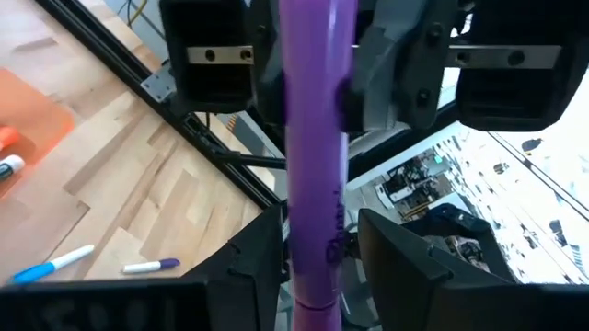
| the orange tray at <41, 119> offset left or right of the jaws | Left 32.0 centimetres |
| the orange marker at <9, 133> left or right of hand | Left |
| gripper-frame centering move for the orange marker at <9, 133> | Left 34.9 centimetres, then down 2.5 centimetres |
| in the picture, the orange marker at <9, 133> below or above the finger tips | Above |
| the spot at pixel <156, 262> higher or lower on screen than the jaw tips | Lower |
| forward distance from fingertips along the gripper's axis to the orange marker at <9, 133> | 24.2 centimetres |
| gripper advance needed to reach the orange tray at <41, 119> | 25.7 centimetres |
